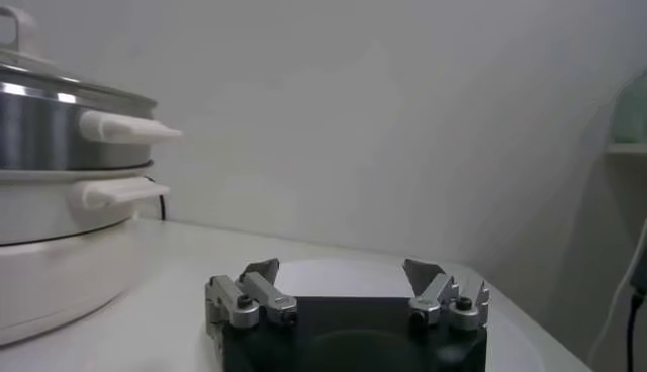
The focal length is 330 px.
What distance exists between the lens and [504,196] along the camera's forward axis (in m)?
0.658

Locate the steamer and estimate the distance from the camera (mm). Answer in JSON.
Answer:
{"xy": [51, 131], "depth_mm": 256}

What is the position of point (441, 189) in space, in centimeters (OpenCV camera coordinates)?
(22.7, 0.4, 65.8)

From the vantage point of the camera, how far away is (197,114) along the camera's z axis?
0.653 meters

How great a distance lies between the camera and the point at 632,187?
65.1 cm

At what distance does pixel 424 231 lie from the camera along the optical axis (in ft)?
2.203

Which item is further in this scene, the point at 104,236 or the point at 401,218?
the point at 401,218

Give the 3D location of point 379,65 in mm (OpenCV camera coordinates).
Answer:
(99, -231, 626)

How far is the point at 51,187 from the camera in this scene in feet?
0.864

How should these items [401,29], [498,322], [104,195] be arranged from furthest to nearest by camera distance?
[401,29], [498,322], [104,195]

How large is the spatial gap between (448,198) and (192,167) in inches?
20.30

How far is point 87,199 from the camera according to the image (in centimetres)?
27.7

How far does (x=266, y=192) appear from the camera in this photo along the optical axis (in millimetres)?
666

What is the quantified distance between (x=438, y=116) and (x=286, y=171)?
1.029 feet

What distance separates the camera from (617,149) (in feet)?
2.031

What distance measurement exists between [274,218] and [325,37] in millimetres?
364

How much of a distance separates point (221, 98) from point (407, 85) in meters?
0.362

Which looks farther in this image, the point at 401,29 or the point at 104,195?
the point at 401,29
